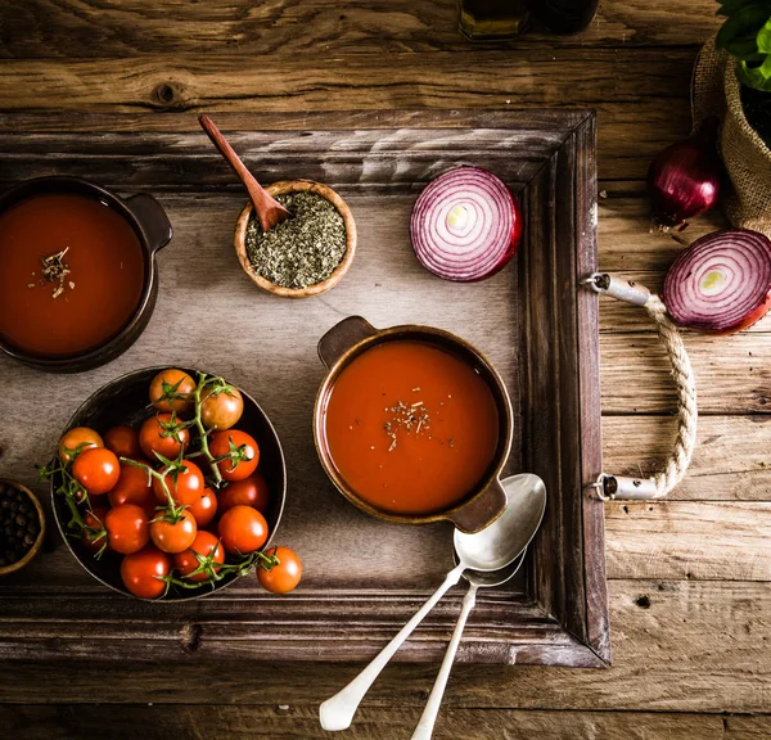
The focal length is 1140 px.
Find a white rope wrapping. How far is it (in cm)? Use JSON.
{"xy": [682, 398], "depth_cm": 74.9}
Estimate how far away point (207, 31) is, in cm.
78.8
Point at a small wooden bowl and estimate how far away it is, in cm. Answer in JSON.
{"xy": [318, 285], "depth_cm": 70.8}
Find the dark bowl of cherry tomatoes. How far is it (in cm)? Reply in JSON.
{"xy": [172, 486], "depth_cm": 64.4}
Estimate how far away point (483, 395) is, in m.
0.693
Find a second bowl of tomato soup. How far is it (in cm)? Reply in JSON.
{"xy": [411, 424], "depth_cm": 68.3}
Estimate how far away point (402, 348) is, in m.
0.699
